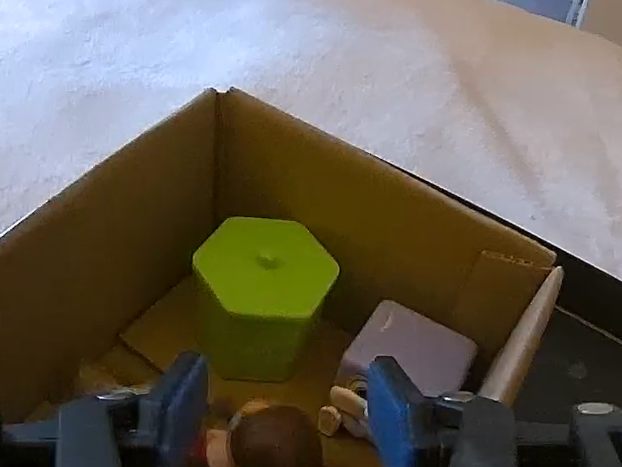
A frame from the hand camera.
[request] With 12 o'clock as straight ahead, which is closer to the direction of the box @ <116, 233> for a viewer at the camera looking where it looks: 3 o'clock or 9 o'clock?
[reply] 9 o'clock
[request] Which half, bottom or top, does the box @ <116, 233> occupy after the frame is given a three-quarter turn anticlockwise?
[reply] top
